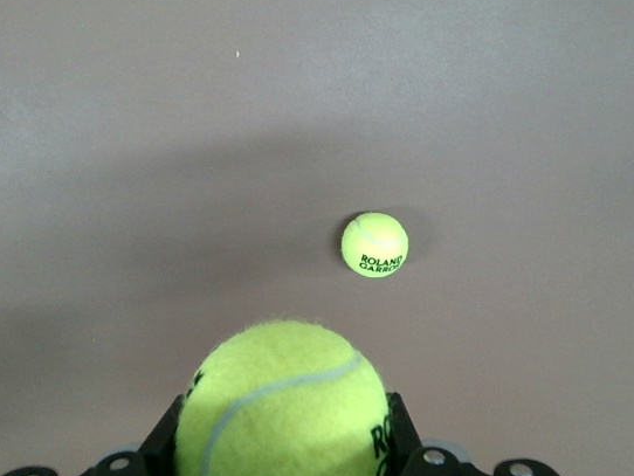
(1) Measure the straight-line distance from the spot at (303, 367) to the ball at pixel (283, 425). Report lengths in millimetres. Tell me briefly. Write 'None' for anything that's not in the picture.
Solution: Between the spot at (303, 367) and the ball at pixel (283, 425), the distance is 17 mm.
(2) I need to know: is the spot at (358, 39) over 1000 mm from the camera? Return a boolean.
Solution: false
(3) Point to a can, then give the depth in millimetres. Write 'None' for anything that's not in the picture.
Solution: None
